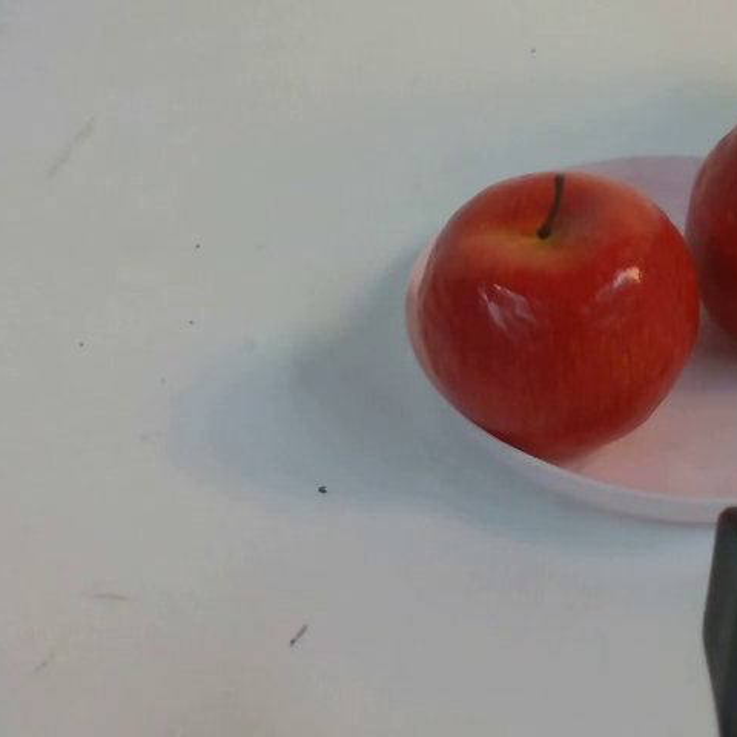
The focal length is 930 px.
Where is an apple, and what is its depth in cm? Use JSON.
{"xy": [558, 295], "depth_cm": 23.7}
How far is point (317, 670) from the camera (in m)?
0.244
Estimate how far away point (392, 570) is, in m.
0.265
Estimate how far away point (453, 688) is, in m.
0.237
